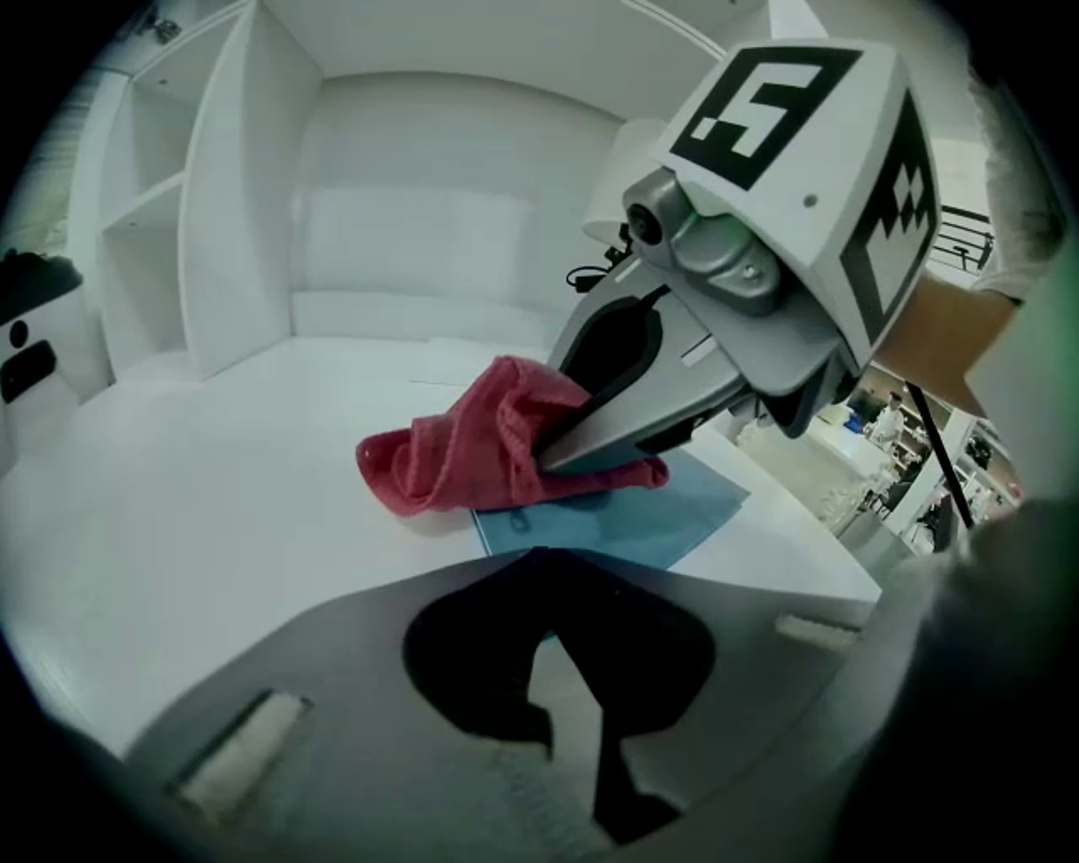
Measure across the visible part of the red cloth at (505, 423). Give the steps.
Actual size ≈ 7.3 cm
Endpoints: (497, 359), (517, 505)
Apparent size = √((517 - 497)² + (505 - 359)²) = 147 px
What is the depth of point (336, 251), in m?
0.313
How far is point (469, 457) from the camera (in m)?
0.113
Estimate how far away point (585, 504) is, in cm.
14.5
